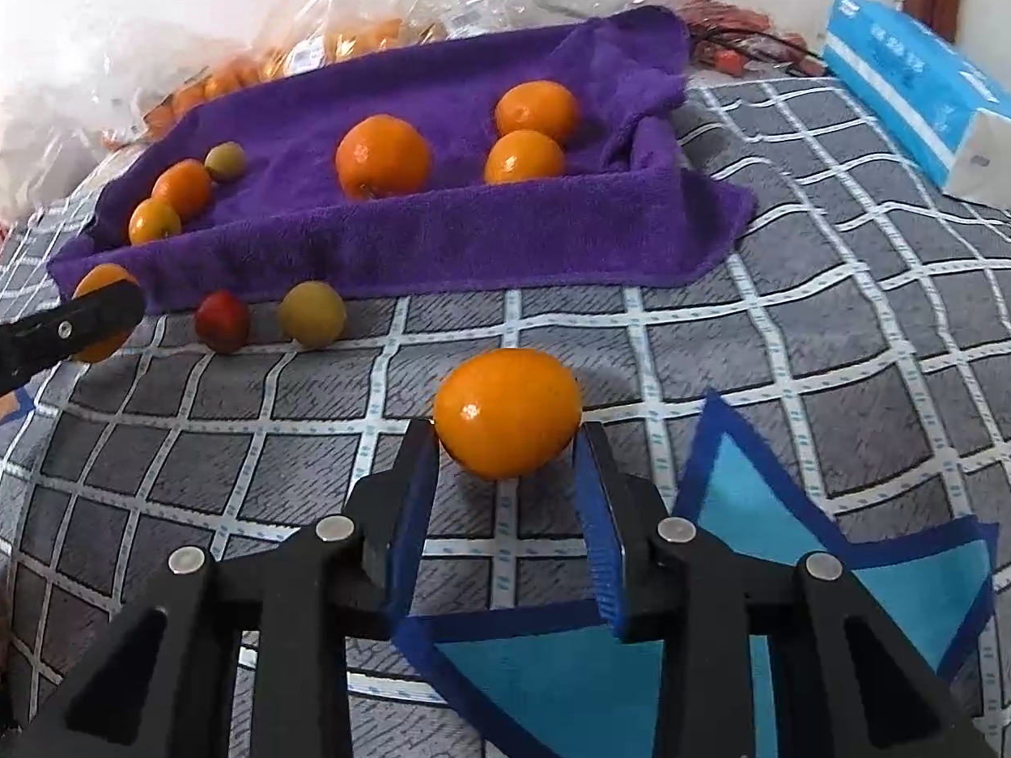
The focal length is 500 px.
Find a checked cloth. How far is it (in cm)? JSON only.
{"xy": [860, 325], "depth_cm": 13.2}
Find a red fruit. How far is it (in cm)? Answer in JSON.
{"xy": [223, 321], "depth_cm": 17.4}
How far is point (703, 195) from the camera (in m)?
0.196
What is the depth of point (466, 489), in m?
0.129
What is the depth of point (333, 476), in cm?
13.6
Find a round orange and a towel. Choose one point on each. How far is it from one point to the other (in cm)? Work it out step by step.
Round orange: pixel (506, 413), depth ≈ 10.9 cm
Towel: pixel (415, 244), depth ≈ 17.5 cm
Gap across the image ≈ 5.6 cm
Depth gap = 17.5 - 10.9 = 6.6 cm
Total distance = √(gap across the image² + depth gap²) = √(5.6² + 6.6²) = 8.7 cm
